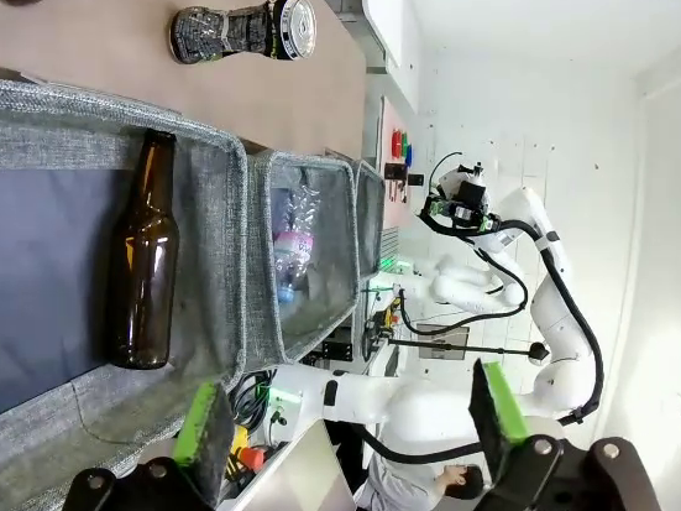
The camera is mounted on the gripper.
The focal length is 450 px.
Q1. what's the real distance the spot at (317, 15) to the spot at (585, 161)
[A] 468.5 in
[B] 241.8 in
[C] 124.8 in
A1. C

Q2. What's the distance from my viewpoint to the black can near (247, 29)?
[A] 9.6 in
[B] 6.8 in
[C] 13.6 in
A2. C

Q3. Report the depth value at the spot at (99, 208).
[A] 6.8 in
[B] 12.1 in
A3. B

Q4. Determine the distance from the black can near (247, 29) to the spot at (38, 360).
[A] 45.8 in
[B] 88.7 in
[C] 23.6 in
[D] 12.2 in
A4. D

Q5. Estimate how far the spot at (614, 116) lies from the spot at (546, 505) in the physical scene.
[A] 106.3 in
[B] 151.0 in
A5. B

